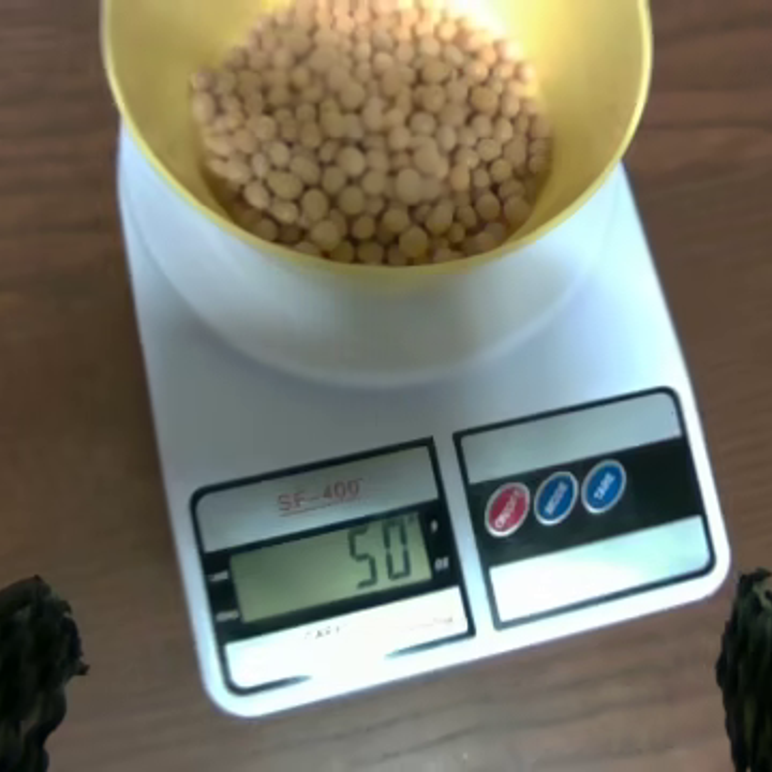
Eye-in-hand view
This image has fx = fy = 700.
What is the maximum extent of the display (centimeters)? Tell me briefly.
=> I make the display about 5.1 cm.
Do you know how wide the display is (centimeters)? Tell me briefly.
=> Just about 1.8 cm.
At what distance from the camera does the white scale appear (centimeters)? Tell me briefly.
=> It's 19.2 cm away.
